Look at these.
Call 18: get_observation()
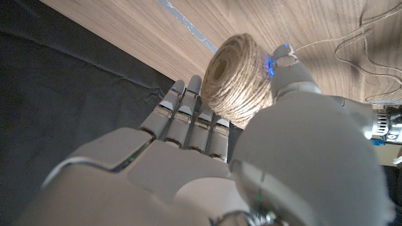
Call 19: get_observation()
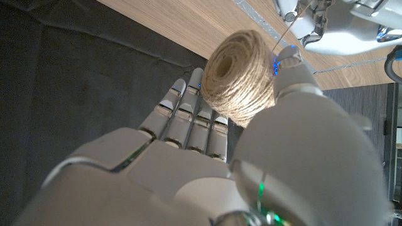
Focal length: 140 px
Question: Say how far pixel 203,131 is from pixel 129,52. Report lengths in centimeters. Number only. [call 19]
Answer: 43.2

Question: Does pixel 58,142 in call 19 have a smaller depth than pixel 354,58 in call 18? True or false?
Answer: False

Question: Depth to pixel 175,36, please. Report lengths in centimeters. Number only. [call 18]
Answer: 33.8

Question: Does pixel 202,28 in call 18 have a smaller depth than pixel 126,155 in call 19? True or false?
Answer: False

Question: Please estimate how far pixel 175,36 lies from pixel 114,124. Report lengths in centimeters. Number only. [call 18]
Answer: 29.9

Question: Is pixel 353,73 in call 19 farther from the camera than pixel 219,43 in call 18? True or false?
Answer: True

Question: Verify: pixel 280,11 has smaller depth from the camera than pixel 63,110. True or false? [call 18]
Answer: True

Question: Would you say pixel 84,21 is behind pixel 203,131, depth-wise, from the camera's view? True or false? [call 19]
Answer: True

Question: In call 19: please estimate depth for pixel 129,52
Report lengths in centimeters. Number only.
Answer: 42.6

